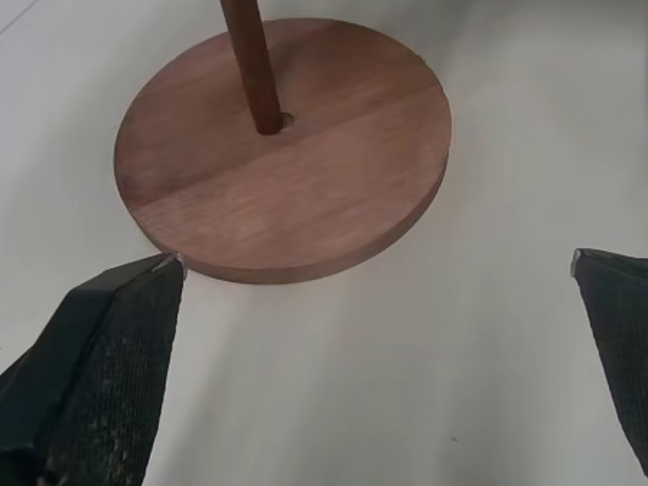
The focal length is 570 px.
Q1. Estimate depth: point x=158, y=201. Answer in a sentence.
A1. Point x=158, y=201 sits 22.6 cm from the camera.

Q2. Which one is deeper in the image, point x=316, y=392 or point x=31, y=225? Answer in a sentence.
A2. Of point x=31, y=225 and point x=316, y=392, the more remote from the camera is point x=31, y=225.

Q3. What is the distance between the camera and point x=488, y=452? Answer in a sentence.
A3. The camera is separated from point x=488, y=452 by 17.3 cm.

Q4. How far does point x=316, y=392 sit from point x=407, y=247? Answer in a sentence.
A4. The 3D distance between point x=407, y=247 and point x=316, y=392 comes to 6.3 cm.

